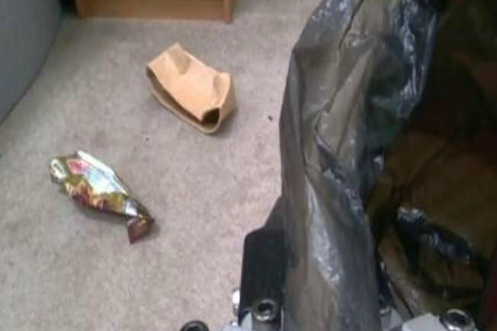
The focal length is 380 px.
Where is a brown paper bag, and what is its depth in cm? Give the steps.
Position in the image: (198, 91)
Opposite edges: (150, 62), (231, 112)
Apparent size = sqrt((231 - 150)**2 + (112 - 62)**2) = 95 px
Actual size ~ 18.3 cm
Depth = focal length * actual size / apparent size = 380 * 18.3 / 95 = 73.2 cm
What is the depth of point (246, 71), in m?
0.837
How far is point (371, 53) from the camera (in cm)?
11.0
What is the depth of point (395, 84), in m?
0.113
